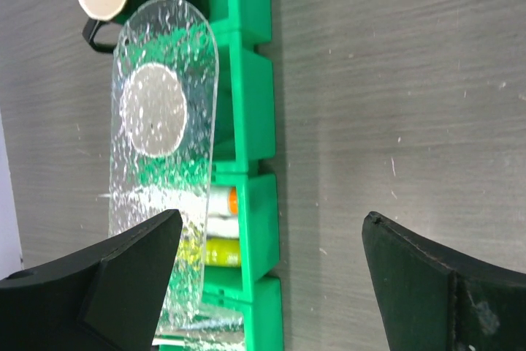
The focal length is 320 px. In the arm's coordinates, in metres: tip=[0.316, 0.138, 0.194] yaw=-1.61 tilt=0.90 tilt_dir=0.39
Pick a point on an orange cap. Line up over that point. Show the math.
Orange cap: pixel (232, 199)
Spot straight below the gripper: (357, 184)
Error right in the image ≈ -0.103 m
Error up in the image ≈ -0.013 m
Image right, in the arm's axes = (cos(yaw), sin(yaw)) = (cos(-1.61), sin(-1.61)) = (-0.039, -0.999)
Image up, in the arm's axes = (-sin(yaw), cos(yaw)) = (0.999, -0.039)
Move = error right · image right + error up · image up = -0.103 · (-0.039, -0.999) + (-0.013) · (0.999, -0.039) = (-0.009, 0.103) m
Target = tip + move = (0.316, 0.138) + (-0.009, 0.103) = (0.307, 0.241) m
Distance to move = √((-0.009)² + 0.103²) = 0.103 m
Lined up to begin with (within 0.02 m)? 0.103 ≥ 0.02, so no
